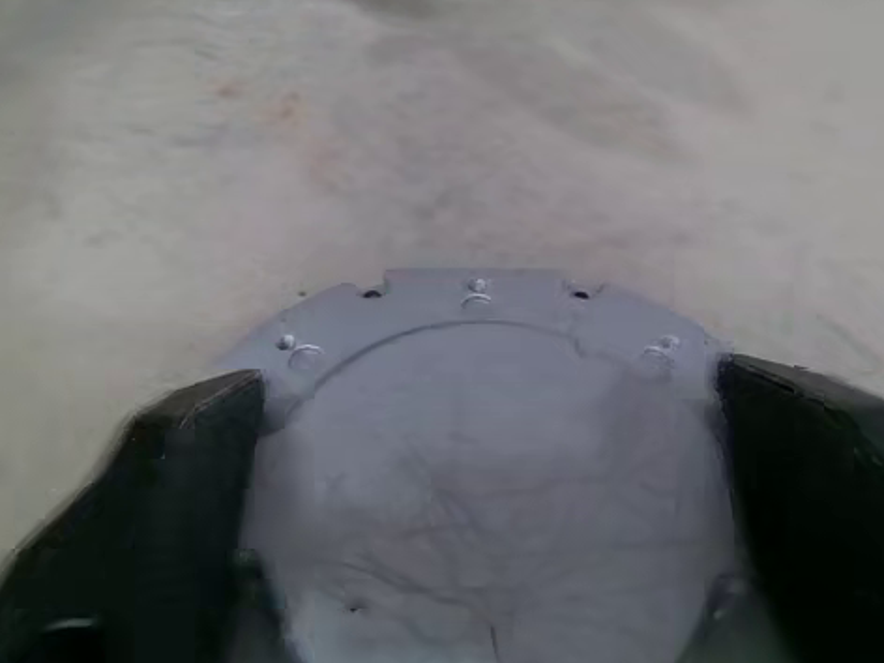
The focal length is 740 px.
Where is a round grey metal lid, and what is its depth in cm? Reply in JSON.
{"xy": [491, 530], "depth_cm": 8.7}
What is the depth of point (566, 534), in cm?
8.6
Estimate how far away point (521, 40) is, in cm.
21.3
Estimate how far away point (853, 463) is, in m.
0.07
